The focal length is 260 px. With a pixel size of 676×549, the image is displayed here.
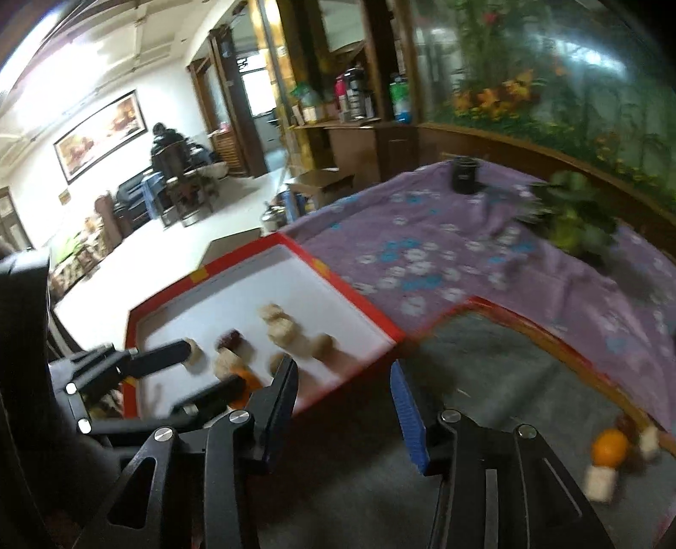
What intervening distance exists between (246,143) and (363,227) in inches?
143.77

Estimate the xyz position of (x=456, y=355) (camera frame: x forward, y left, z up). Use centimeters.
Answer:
(20.5, -10.4, -6.9)

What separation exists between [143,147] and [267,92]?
229.8 cm

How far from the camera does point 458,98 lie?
103.6cm

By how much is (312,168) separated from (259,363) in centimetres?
214.4

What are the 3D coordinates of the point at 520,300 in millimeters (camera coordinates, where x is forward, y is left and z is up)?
(241, -203, -23)

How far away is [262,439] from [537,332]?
0.248 m

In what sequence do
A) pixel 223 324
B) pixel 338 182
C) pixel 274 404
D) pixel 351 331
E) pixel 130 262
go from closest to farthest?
pixel 274 404 < pixel 351 331 < pixel 223 324 < pixel 338 182 < pixel 130 262

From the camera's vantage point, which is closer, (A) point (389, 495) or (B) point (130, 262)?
(A) point (389, 495)

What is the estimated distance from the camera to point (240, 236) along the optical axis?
1.078 metres

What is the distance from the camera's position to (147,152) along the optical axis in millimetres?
3246

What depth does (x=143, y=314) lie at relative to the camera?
30.4cm

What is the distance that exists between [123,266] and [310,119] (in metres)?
2.641

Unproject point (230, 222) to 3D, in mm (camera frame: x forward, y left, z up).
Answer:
(2426, 1060, 532)

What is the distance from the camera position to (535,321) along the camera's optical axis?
0.696 ft

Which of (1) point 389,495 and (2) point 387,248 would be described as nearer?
(1) point 389,495

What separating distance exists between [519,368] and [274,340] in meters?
0.229

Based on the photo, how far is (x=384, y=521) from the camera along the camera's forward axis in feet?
0.369

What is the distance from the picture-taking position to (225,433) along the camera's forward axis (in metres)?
0.062

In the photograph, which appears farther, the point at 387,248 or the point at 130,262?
the point at 130,262

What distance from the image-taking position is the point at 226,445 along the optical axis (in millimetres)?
57

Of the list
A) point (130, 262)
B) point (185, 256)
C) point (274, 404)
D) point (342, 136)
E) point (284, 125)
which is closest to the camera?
point (274, 404)

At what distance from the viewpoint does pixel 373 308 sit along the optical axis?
231 mm
